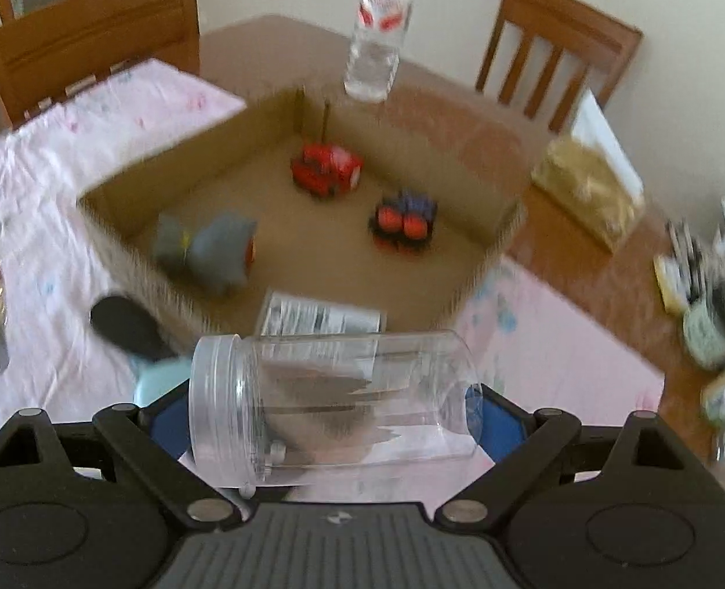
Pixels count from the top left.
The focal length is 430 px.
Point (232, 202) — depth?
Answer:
Estimated at 36.3 cm.
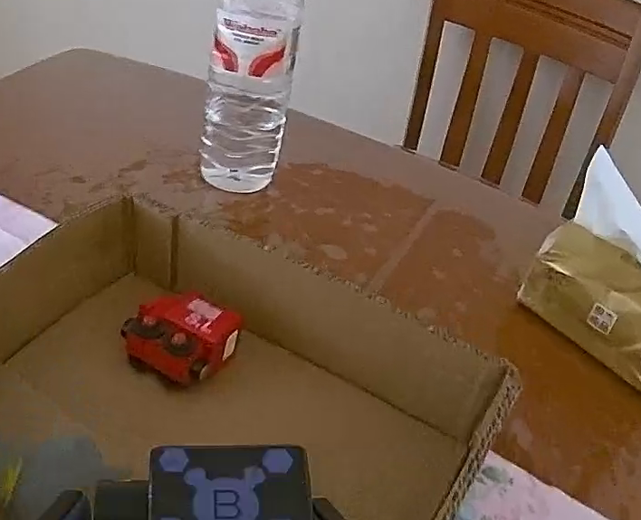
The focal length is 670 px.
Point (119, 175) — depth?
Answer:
Estimated at 53.6 cm.
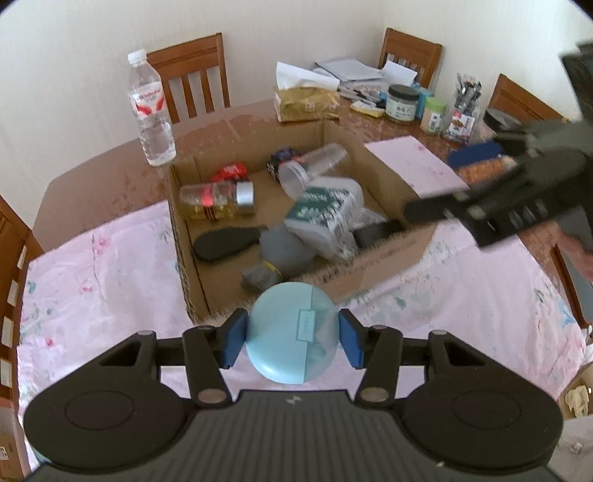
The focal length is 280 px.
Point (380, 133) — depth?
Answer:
Estimated at 50.8 cm.
